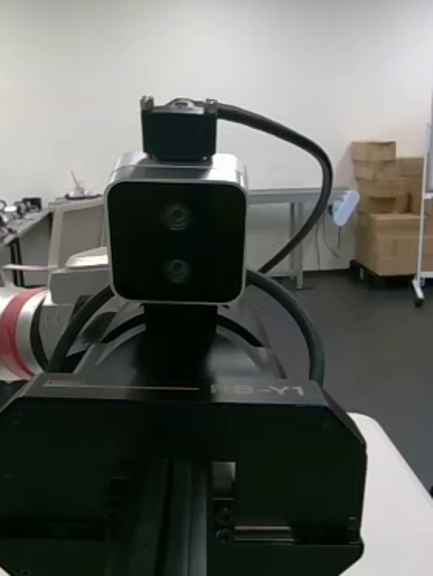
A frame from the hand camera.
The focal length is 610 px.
### Say how much deeper the spot at pixel (370, 124) sits than the spot at pixel (219, 556). In m, please.
4.9

### Who's farther from the camera here, the spot at pixel (25, 235) or the spot at pixel (334, 132)?
spot at pixel (334, 132)

### checking depth order, the spot at pixel (199, 387) or the spot at pixel (388, 225) nearer the camera?
spot at pixel (199, 387)

